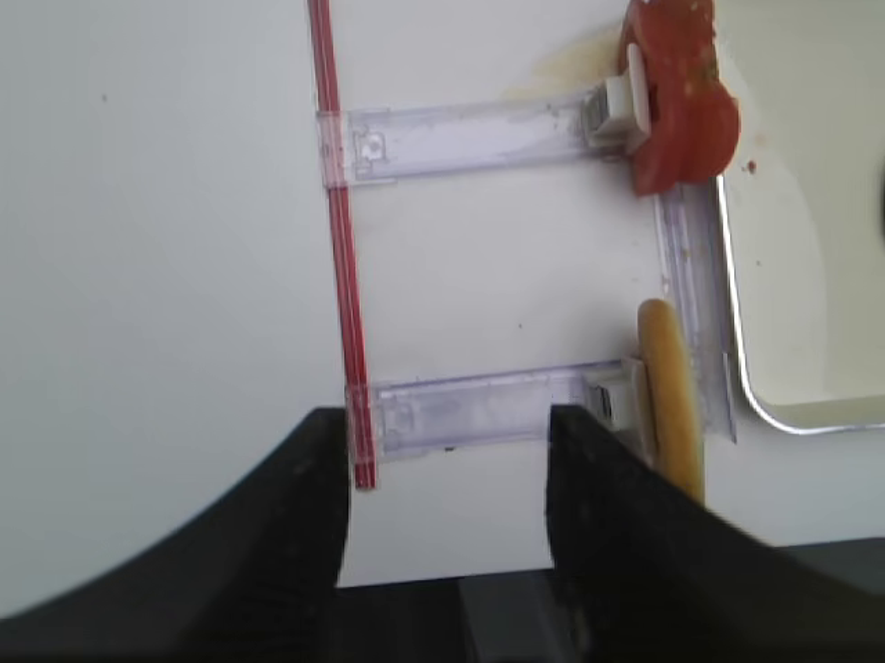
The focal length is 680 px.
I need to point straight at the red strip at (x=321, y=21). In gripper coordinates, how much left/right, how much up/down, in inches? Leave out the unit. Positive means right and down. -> [-2.4, -3.0]
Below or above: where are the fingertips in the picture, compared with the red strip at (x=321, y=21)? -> below
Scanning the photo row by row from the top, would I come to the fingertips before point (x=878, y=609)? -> yes
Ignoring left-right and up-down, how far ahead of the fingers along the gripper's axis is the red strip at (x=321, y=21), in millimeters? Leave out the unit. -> 271
